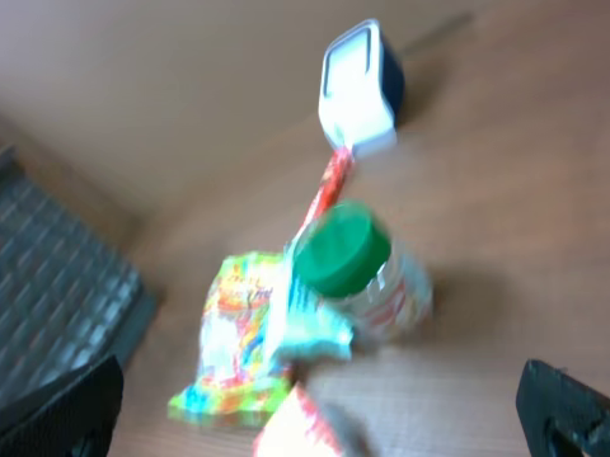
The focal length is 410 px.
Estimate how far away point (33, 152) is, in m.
0.925
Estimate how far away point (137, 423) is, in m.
0.445
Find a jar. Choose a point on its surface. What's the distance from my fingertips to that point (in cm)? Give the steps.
Where the fingertips would meet: pixel (319, 378), depth ≈ 9.5 cm
Jar: pixel (356, 267), depth ≈ 24.0 cm
Ahead = object depth - fingertip depth = 24.0 - 9.5 = 14.5 cm
Right of the fingertips ≈ 2.1 cm
Down from the fingertips ≈ -1.1 cm
Straight-line distance = sqrt(ahead^2 + right^2 + down^2) = sqrt(14.5^2 + 2.1^2 + (-1.1)^2) = 14.7 cm
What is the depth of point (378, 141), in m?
0.488
